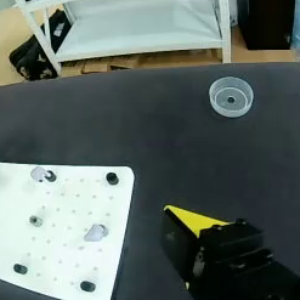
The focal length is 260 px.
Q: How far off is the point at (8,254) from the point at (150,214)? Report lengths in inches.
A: 6.7 in.
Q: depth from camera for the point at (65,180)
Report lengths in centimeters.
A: 30.1 cm.
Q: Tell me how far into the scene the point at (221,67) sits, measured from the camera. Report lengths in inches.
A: 14.7 in.
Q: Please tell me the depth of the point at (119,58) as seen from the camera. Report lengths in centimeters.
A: 158.4 cm.
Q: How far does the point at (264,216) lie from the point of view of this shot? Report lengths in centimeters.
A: 24.7 cm.
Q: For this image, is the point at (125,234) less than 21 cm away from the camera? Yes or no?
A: No.
